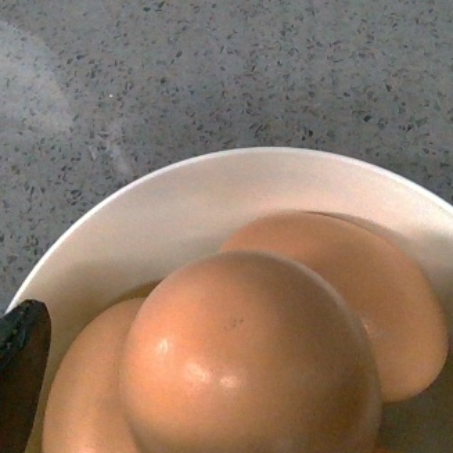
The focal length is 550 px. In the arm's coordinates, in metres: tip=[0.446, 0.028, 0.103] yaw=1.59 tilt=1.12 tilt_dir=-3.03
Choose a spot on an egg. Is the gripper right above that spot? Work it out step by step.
Egg: pixel (251, 385)
Spot straight below the gripper: (260, 316)
Error right in the picture ≈ 0.000 m
Error up in the picture ≈ -0.018 m
Picture right, in the arm's axes = (cos(yaw), sin(yaw)) = (cos(1.59), sin(1.59)) = (-0.019, 1.000)
Picture up, in the arm's axes = (-sin(yaw), cos(yaw)) = (-1.000, -0.019)
Move = error right × picture right + error up × picture up = 0.000 × (-0.019, 1.000) + (-0.018) × (-1.000, -0.019) = (0.018, 0.000) m
Target = tip + move = (0.446, 0.028) + (0.018, 0.000) = (0.464, 0.028) m
Length of the move = √(0.018² + 0.000²) = 0.018 m
Lined up (within 0.02 m)? 0.018 < 0.02, so yes
